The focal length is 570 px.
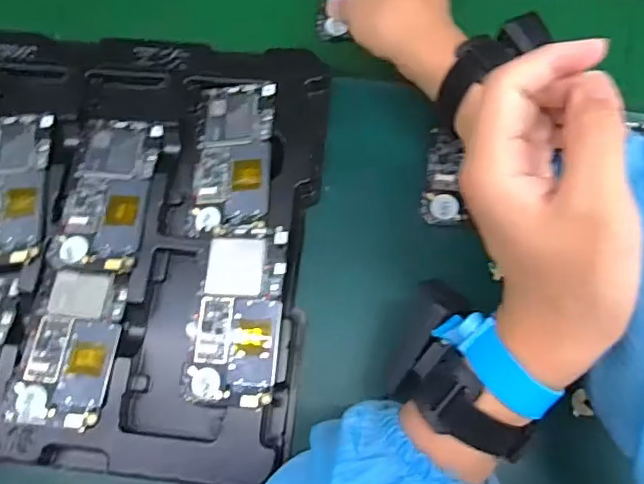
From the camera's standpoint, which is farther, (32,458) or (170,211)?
(170,211)

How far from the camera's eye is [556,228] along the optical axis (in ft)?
0.797

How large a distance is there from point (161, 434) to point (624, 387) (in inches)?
11.38

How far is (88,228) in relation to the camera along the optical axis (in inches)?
16.75

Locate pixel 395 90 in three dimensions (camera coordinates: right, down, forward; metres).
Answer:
(0.059, -0.122, 0.458)

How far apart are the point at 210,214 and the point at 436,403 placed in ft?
0.745

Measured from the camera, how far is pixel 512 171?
0.255 metres

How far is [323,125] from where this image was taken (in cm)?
45.6

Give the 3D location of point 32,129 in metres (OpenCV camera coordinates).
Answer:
(-0.233, -0.090, 0.457)

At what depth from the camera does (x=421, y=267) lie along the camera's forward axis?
42.5 centimetres

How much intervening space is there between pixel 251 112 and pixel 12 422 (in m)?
0.277

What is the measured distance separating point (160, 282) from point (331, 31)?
0.852 ft

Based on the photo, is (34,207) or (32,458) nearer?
(32,458)

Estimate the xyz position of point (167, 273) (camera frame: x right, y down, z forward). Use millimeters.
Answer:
(-116, 24, 427)

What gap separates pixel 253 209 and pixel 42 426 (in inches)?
8.13

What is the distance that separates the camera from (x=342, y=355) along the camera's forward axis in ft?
1.366

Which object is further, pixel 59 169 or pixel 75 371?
pixel 59 169

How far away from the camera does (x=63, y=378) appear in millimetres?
394

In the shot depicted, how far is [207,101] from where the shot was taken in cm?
46.0

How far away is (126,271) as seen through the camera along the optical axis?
41.6cm

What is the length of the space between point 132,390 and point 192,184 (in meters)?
0.159
